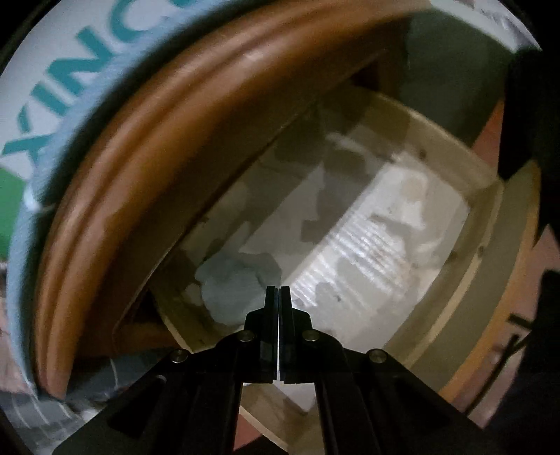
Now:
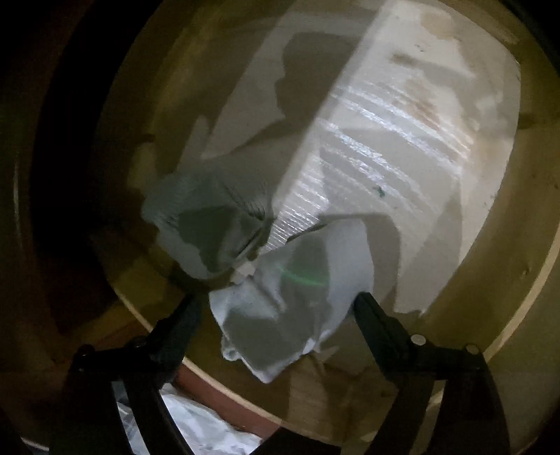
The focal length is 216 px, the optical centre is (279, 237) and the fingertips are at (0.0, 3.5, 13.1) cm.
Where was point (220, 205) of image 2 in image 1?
[251, 284]
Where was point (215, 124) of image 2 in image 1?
[256, 233]
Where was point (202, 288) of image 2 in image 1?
[218, 330]
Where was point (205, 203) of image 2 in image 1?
[241, 280]
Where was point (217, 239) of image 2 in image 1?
[241, 303]
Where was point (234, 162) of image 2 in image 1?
[263, 261]
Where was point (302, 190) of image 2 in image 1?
[295, 289]
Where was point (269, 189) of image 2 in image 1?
[279, 283]
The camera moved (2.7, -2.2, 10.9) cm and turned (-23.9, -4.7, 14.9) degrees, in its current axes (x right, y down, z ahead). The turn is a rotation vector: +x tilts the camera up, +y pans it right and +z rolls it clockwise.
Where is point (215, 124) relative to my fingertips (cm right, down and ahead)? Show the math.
In image 1: (256, 233)
Lens distortion: too large to triangulate
Depth by eye: about 15.6 cm
Right of the camera: about -5.3 cm
Down from the camera: about -9.5 cm
Offset = (right, down, depth) - fingertips = (-5.3, -9.5, 15.6) - (0.0, 3.5, 13.1) = (-5.3, -13.0, 2.5) cm
Between the fingers? no
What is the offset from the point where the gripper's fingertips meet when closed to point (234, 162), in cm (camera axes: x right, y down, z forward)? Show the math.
In image 1: (263, 261)
Lens distortion: small
Without the rotation = (263, 261) rotated by (23.9, 4.7, -14.9) degrees = (275, 171)
Shift in x = 275 - 234 = 41 px
Pixels from centre = 275 - 279 = -4 px
Depth = (focal length * move right - pixels from centre * move ahead) / shift = (216 * 2.7 - (-4) * 10.9) / 41 = (583.2 - (-43.6)) / 41 = 626.8 / 41 = 15.3 cm
Right of the camera: about -3.4 cm
Down from the camera: about -5.7 cm
Offset = (right, down, depth) - fingertips = (-3.4, -5.7, 15.3) - (0.0, 3.5, 13.1) = (-3.4, -9.2, 2.2) cm
Between the fingers? no
